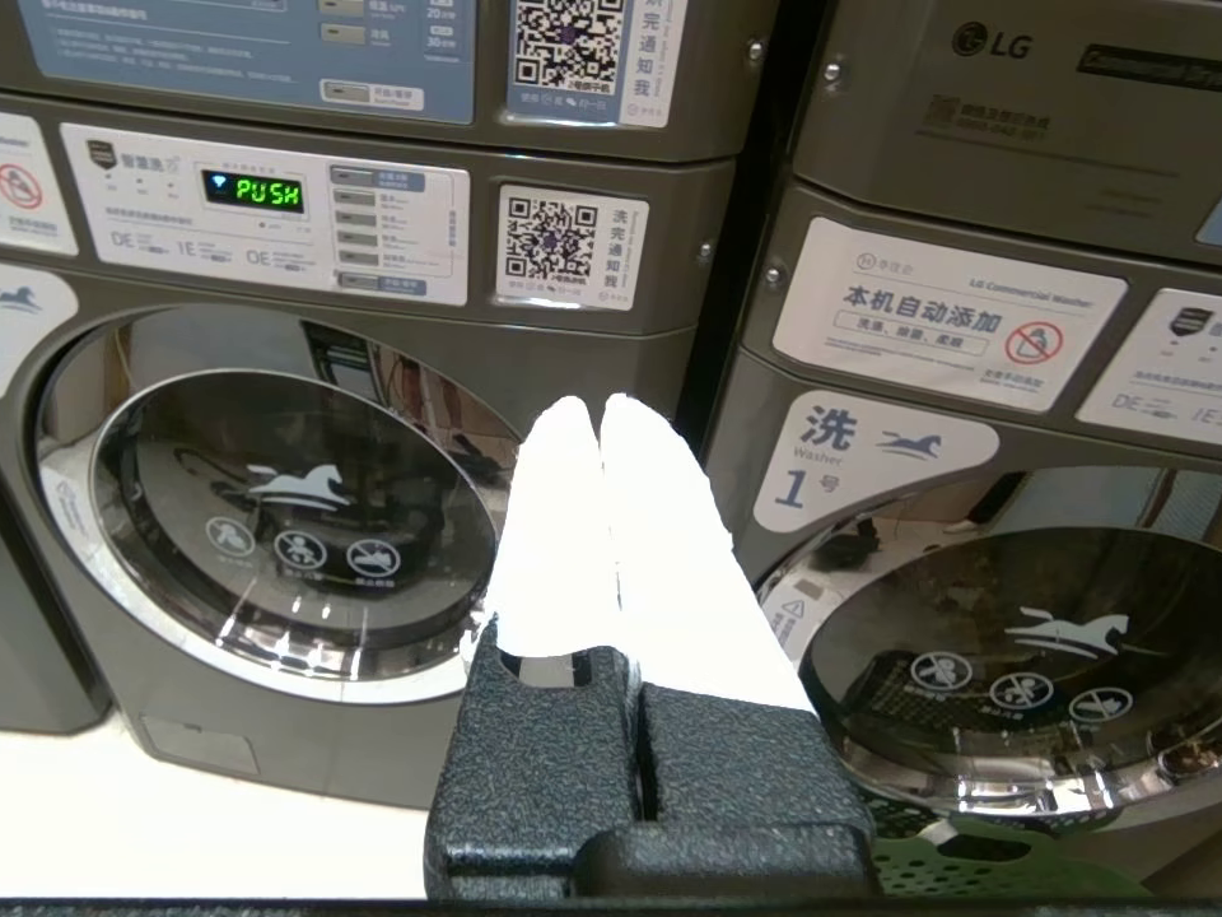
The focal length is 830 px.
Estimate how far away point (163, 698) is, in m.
1.047
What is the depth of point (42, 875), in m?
1.102
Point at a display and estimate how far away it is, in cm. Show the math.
Location: (262, 192)
Opposite edges: (204, 185), (303, 197)
Size in pixels = √((303 - 204)² + (197 - 185)²) = 100 px
Real size ≈ 6.7 cm
Distance = focal length · real size / size in pixels = 830 · 6.7 / 100 = 55.6 cm
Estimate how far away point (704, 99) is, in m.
0.487
